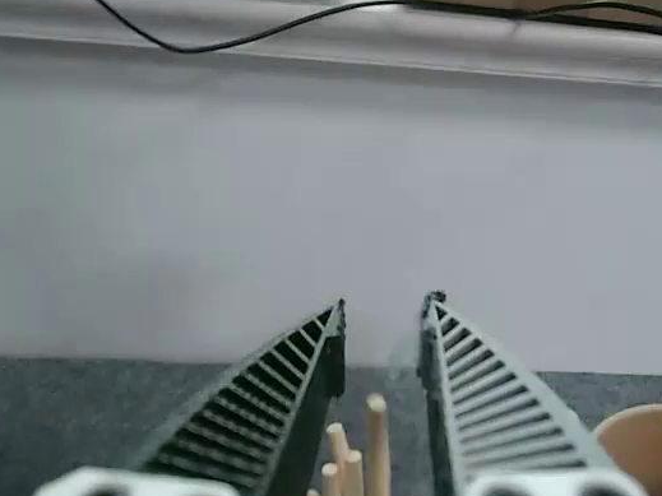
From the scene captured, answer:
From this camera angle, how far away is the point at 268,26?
281mm

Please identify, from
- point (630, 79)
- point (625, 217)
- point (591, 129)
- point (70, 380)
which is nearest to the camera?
point (630, 79)

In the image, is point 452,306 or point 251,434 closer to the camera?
point 251,434

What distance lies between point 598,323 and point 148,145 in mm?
349

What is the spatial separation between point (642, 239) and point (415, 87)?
202 mm

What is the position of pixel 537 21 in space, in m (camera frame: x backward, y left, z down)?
(-0.289, -0.106, -0.117)

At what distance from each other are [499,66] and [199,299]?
255mm

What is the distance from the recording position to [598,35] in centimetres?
28.5

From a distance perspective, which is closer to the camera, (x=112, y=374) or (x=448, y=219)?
(x=448, y=219)

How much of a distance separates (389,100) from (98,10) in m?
0.159

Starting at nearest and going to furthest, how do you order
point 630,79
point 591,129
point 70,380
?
1. point 630,79
2. point 591,129
3. point 70,380

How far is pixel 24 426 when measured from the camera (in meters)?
0.393

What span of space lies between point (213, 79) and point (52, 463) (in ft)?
0.834

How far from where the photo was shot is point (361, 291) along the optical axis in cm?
41.7

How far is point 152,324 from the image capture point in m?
0.429

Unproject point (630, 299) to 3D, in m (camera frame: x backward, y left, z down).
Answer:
(-0.425, -0.226, 0.038)

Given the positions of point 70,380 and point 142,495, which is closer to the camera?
point 142,495

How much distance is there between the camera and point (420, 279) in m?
0.412

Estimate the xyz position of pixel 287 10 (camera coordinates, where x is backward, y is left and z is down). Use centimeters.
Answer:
(-27.8, 2.1, -11.5)

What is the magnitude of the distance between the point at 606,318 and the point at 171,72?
1.161ft

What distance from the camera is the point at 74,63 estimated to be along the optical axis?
326 millimetres

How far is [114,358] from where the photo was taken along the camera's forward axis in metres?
0.446

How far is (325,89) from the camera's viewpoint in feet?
1.100
